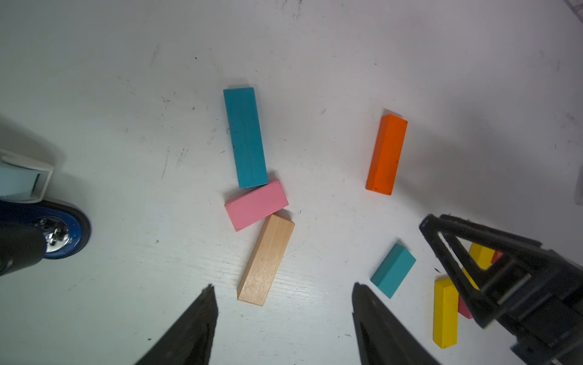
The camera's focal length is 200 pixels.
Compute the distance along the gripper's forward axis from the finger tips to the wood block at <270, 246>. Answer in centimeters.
approx. 9.8 centimeters
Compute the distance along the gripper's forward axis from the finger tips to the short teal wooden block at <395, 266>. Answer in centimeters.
approx. 12.5 centimeters
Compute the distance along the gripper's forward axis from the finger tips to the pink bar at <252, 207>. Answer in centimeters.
approx. 10.9 centimeters
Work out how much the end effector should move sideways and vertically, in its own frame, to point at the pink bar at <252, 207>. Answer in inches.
1.4 inches left and 1.1 inches down
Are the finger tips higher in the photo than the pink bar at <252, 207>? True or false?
false
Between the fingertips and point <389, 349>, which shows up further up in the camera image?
the fingertips
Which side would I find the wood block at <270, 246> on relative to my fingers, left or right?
left
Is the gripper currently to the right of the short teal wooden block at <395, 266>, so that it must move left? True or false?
false
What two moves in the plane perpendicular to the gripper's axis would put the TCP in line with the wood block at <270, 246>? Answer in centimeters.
1.9 centimeters left and 6.6 centimeters down
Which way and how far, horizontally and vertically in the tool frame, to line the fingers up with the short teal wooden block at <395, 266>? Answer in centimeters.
13.8 centimeters right and 12.4 centimeters down
